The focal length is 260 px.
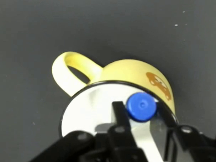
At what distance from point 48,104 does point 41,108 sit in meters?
0.01

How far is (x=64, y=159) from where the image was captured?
4.03 inches

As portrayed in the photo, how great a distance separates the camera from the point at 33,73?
0.30m

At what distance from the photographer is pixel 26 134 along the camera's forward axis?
334mm

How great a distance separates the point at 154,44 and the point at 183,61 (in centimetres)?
3.3

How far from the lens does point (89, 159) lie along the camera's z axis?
0.12m

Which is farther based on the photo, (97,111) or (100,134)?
(97,111)

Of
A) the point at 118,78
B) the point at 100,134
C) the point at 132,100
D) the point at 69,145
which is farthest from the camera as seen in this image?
the point at 118,78

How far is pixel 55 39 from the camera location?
0.28 m

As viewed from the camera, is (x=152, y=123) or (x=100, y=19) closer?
(x=152, y=123)

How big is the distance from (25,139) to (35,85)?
0.266ft

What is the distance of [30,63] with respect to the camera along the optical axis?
298 millimetres

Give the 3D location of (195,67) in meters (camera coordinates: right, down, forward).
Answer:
(0.085, -0.013, 0.262)

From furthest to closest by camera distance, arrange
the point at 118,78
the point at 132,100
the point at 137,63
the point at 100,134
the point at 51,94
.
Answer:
the point at 51,94, the point at 137,63, the point at 118,78, the point at 132,100, the point at 100,134

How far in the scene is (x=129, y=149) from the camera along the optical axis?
0.10 metres

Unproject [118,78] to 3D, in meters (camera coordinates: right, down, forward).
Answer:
(0.008, -0.002, 0.200)

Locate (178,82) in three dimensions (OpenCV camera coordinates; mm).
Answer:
(72, 2, 270)

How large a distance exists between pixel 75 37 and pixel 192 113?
0.482 feet

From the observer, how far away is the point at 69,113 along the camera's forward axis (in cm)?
20.2

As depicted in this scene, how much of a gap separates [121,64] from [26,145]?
0.605 ft

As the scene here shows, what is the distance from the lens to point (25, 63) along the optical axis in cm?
30.0

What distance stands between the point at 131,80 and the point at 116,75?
0.053ft
